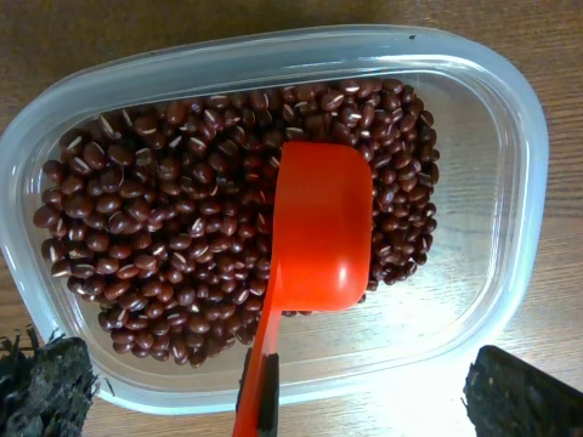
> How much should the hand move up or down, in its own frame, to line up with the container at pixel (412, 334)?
Down 87 mm.
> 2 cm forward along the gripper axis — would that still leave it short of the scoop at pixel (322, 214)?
Yes.
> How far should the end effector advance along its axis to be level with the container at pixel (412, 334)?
110 mm.
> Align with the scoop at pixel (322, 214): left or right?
Right.
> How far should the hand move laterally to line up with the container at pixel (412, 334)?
Right 74 mm.
